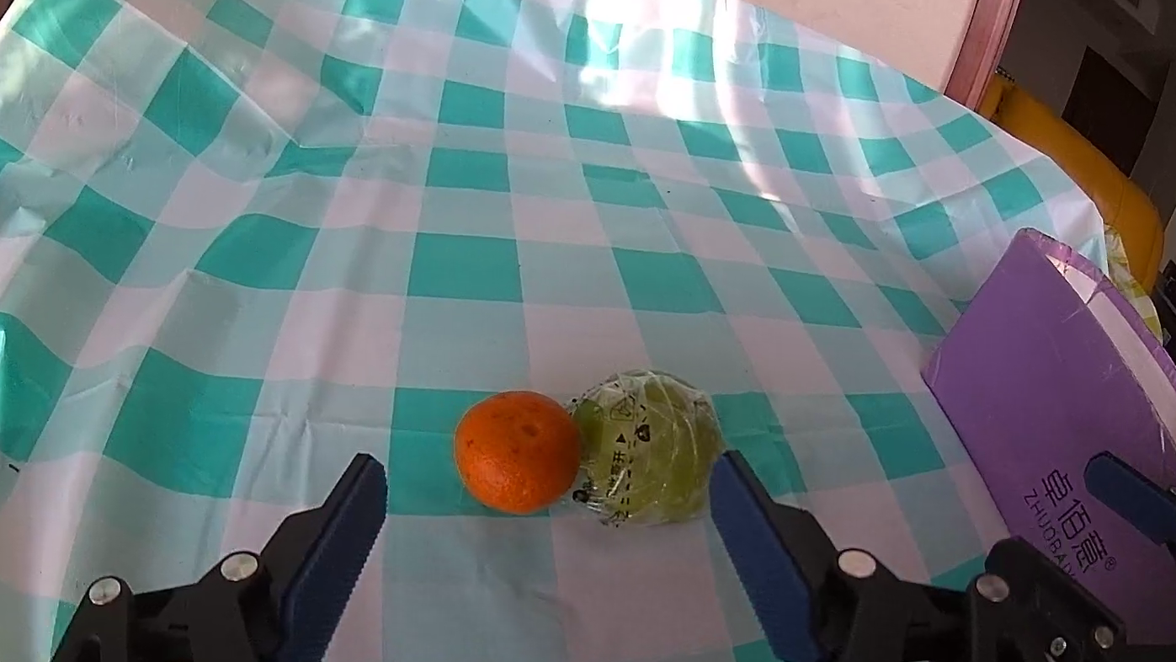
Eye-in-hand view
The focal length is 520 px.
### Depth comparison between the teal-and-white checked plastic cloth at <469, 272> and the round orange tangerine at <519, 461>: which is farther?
The teal-and-white checked plastic cloth is deeper.

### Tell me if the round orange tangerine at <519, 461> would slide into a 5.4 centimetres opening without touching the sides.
Yes

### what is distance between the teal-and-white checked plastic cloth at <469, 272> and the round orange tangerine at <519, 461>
Roughly 13.5 centimetres in a straight line.

